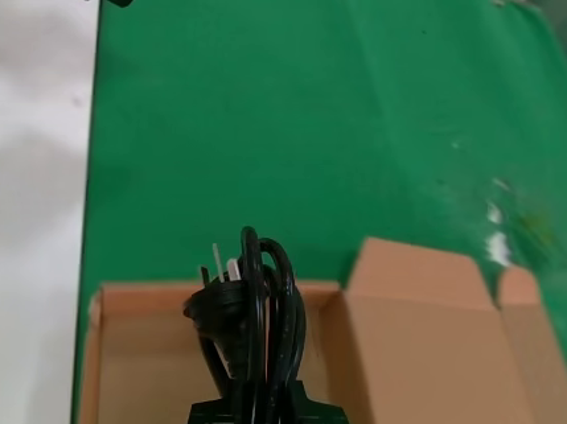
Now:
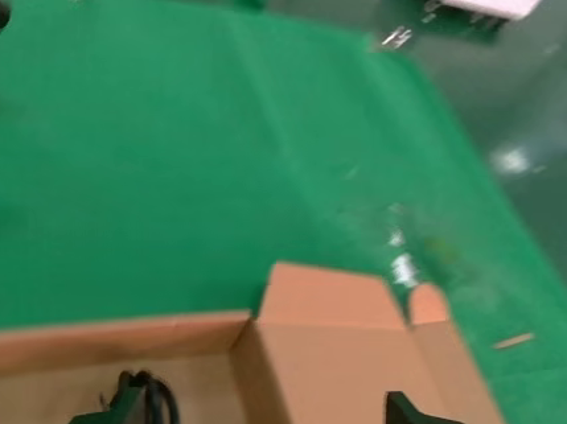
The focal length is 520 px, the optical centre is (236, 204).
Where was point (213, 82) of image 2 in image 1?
[320, 41]
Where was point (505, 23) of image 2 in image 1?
out of view
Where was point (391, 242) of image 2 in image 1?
[489, 218]
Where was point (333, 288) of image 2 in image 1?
[422, 265]
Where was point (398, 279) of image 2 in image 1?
[491, 257]
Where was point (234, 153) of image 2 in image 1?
[336, 118]
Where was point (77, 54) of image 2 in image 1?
[189, 11]
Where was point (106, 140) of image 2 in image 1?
[214, 102]
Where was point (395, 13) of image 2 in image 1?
out of view
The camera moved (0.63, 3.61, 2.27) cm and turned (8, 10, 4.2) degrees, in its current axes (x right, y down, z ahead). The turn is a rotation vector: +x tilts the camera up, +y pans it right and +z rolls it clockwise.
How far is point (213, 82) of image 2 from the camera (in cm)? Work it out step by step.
Match in image 1: (320, 41)
Lens distortion: small
Without the rotation = (320, 41) rotated by (-8, -10, -4.2) degrees = (218, 117)
Parallax in y = 117 - 82 = 35 px
Pixels from centre = 117 - 204 = -87 px
Depth = (focal length * move down - pixels from centre * move ahead) / parallax = (520 * 3.61 - (-87) * 2.27) / 35 = (1877.2 - (-197.49)) / 35 = 2074.69 / 35 = 59.3 cm
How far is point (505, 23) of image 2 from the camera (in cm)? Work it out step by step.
Match in image 1: out of view, so can't triangulate
Estimated depth: about 314.8 cm
